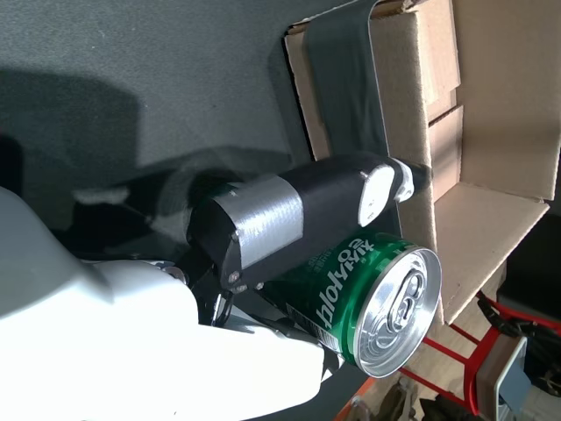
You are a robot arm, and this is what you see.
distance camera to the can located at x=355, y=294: 11.6 cm.
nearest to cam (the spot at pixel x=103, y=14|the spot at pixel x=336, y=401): The spot at pixel x=103, y=14.
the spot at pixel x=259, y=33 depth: 20.2 cm.
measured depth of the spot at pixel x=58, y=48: 14.5 cm.
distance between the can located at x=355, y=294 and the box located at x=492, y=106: 27.8 cm.
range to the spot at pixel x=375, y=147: 19.9 cm.
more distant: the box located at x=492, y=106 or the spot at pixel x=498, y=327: The spot at pixel x=498, y=327.
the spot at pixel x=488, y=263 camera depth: 28.4 cm.
